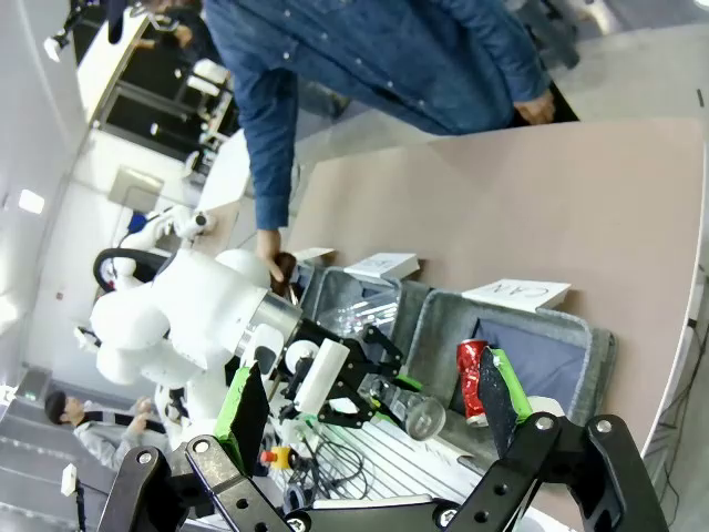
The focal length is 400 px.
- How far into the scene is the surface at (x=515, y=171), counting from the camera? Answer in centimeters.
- 69.5 centimeters
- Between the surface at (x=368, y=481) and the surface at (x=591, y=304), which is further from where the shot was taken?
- the surface at (x=368, y=481)
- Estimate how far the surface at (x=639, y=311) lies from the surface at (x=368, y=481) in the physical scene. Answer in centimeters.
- 73.3 centimeters
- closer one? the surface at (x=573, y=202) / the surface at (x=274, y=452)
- the surface at (x=573, y=202)
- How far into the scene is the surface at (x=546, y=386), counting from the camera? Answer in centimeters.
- 49.3 centimeters
